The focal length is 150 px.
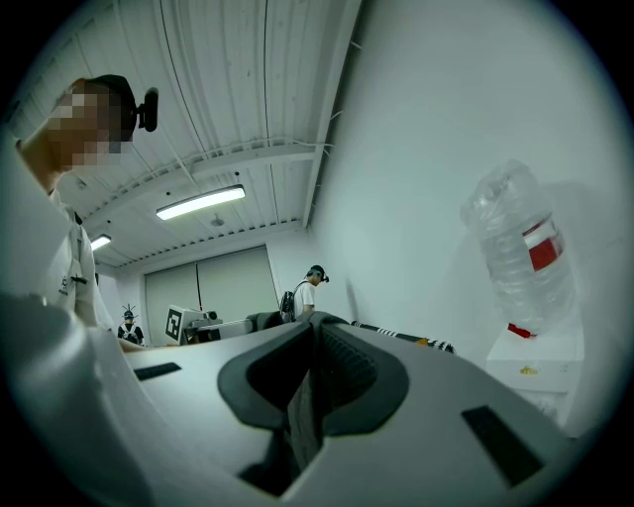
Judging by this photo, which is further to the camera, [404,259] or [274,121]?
[274,121]

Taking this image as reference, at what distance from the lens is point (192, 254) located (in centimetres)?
298.8

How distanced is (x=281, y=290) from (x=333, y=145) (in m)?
2.77

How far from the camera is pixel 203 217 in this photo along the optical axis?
2.38 m

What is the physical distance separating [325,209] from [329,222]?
0.23 metres

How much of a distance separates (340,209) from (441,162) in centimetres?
133.7

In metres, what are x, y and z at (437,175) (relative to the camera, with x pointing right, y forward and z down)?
(0.635, 0.604, -0.378)

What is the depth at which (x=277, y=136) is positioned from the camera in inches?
59.34

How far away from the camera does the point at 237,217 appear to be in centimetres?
276.7

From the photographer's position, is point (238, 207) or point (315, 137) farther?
point (238, 207)

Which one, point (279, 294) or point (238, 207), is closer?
point (238, 207)

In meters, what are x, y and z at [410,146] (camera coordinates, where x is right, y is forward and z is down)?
(0.565, 0.694, -0.609)

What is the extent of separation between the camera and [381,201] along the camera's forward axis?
110.3 cm

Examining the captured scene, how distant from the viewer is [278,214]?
3179 millimetres

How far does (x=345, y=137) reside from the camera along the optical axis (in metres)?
1.32

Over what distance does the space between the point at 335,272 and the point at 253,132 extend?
2.30 metres

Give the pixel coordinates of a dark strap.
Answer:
(300,415)

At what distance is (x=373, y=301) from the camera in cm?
150.9
